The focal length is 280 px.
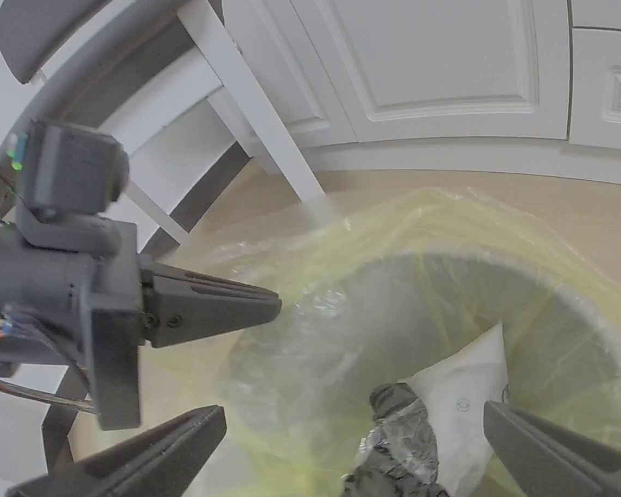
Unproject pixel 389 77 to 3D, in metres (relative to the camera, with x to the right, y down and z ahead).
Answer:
(0.127, -0.295, 0.430)

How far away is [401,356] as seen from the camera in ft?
0.58

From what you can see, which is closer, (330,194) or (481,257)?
(481,257)

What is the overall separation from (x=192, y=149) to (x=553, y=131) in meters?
0.98

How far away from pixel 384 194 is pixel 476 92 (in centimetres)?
27.1

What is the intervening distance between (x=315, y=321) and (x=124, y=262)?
109mm

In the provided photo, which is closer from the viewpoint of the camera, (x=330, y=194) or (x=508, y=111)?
(x=508, y=111)

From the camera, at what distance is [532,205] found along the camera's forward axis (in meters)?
0.38

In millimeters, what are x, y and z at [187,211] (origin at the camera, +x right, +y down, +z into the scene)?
(-419, -130, 932)

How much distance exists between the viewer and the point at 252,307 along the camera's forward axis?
141 mm

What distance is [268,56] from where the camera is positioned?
1.687 feet

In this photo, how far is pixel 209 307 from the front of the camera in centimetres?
12.3

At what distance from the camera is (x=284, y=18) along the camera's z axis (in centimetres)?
42.6

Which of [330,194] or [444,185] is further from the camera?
[330,194]

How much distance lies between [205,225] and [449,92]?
2.595ft

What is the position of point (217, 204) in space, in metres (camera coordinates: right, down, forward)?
(-0.323, -0.154, 0.970)

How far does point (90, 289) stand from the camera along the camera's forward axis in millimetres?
75

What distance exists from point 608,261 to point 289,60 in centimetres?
64.2

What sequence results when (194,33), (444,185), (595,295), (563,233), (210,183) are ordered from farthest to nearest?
1. (210,183)
2. (444,185)
3. (563,233)
4. (194,33)
5. (595,295)

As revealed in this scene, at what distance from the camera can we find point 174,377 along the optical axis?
53.8cm

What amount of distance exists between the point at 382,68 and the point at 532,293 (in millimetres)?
453

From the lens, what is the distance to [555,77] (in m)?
0.27

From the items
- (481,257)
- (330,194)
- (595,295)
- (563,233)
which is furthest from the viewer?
(330,194)
